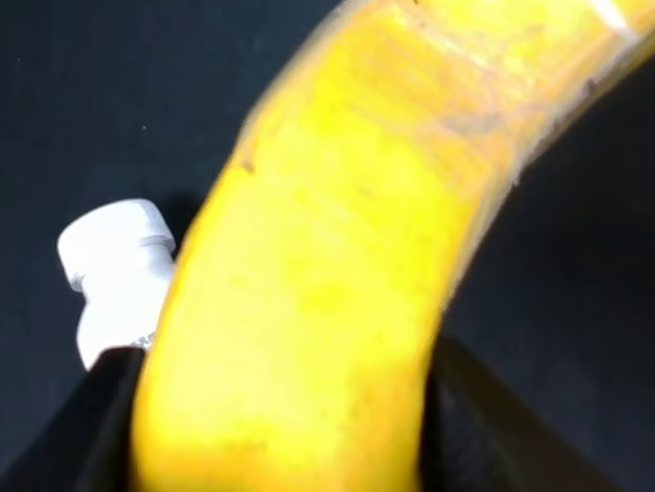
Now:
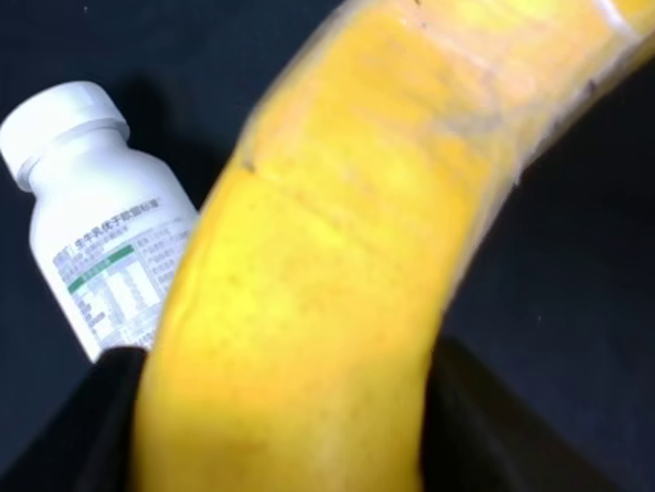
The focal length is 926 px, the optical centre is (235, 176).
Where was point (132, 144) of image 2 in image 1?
[170, 255]
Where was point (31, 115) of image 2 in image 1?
[90, 227]
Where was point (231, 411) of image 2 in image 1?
moved
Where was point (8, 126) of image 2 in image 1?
[68, 233]
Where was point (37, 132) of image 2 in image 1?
[95, 242]
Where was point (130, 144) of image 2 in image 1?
[169, 255]
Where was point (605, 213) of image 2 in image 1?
[592, 368]
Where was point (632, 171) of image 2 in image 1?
[619, 333]
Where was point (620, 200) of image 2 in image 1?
[606, 359]
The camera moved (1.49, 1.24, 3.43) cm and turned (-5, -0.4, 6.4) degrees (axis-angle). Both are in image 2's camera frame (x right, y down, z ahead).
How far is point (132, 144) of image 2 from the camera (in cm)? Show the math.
Same point in image 1: (170, 255)
Lens distortion: small
Without the rotation = (170, 255) rotated by (5, 0.4, -6.4) degrees = (181, 181)
Shift in x = 181 − 132 = 49 px
Pixels from centre = 181 − 235 = -54 px
Depth = (focal length × move right − pixels from centre × move ahead) ÷ shift = (926 × 1.49 − (-54) × 3.43) ÷ 49 = (1379.74 − (-185.22)) ÷ 49 = 1564.96 ÷ 49 = 31.9 cm
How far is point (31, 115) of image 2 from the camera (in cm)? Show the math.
Same point in image 1: (90, 227)
Lens distortion: small
Without the rotation = (90, 227) rotated by (5, 0.4, -6.4) degrees = (99, 162)
Shift in x = 99 − 31 = 68 px
Pixels from centre = 99 − 235 = -136 px
Depth = (focal length × move right − pixels from centre × move ahead) ÷ shift = (926 × 1.49 − (-136) × 3.43) ÷ 68 = (1379.74 − (-466.48)) ÷ 68 = 1846.22 ÷ 68 = 27.2 cm
